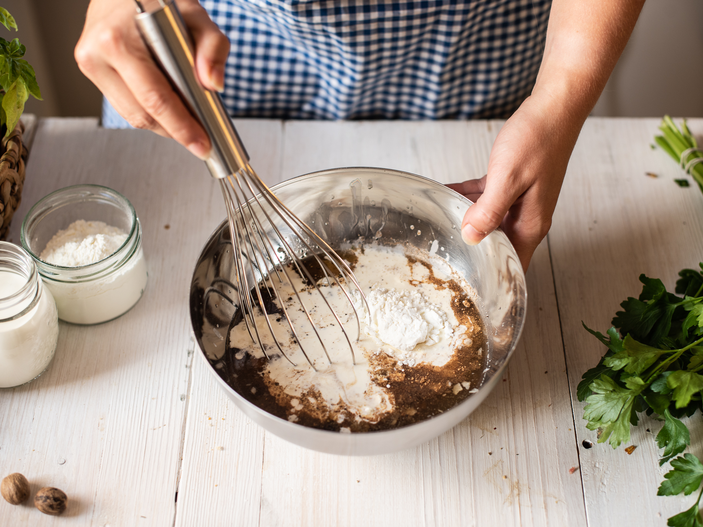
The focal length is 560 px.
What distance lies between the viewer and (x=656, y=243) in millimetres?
903

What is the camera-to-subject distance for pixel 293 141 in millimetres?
1035

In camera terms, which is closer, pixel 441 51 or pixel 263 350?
pixel 263 350

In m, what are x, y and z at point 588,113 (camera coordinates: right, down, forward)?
(0.32, -0.20, 0.75)

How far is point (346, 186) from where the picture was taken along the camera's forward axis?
32.4 inches

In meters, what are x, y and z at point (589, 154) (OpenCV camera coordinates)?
(0.43, -0.20, 1.02)

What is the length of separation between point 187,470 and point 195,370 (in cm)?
14

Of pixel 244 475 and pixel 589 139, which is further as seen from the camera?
pixel 589 139

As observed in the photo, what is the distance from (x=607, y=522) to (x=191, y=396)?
54 centimetres

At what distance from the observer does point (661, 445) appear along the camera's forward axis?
65 cm

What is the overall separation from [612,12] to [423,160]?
38 centimetres

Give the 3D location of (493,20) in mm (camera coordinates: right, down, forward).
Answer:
(262, -448, 1036)

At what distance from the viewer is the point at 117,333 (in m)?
0.81

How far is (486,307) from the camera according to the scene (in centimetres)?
78

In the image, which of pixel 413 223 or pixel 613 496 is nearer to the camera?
pixel 613 496

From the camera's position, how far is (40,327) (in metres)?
0.71

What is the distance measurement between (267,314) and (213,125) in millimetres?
284

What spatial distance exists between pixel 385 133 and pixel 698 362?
63 cm

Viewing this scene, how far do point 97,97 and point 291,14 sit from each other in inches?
48.1

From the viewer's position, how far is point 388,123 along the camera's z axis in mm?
1062

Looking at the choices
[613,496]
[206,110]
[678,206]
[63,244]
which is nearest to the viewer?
[206,110]

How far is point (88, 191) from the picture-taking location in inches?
33.1

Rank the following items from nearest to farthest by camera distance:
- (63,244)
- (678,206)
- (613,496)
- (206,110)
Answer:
(206,110) < (613,496) < (63,244) < (678,206)
